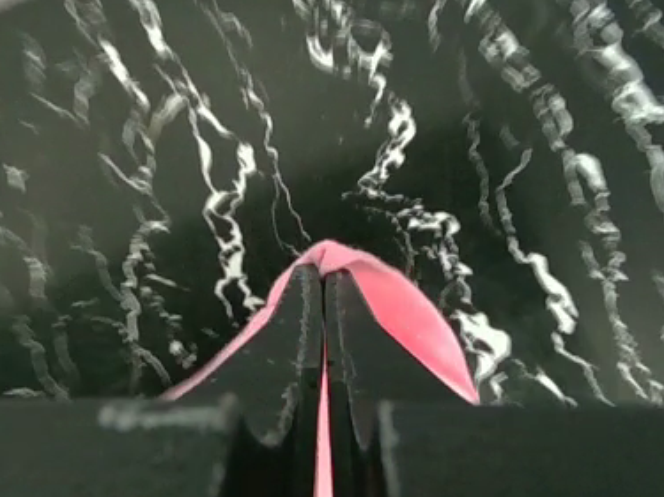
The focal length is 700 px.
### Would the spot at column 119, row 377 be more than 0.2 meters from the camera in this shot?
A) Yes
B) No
A

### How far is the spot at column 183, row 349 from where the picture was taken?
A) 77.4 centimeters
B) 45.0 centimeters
B

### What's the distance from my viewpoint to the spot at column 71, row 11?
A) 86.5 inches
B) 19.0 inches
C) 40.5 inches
B

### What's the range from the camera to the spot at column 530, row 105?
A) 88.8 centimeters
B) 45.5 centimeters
B

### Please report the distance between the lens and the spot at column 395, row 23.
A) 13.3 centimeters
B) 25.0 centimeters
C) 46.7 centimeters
C

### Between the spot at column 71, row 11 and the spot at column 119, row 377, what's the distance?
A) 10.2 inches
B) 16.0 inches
A

